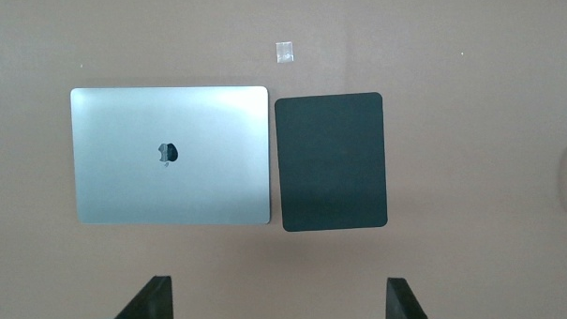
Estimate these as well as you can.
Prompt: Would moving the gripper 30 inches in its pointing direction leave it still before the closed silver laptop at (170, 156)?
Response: no

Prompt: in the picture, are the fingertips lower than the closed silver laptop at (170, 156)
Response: yes

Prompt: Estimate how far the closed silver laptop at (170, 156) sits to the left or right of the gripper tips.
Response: left: 7.6 inches

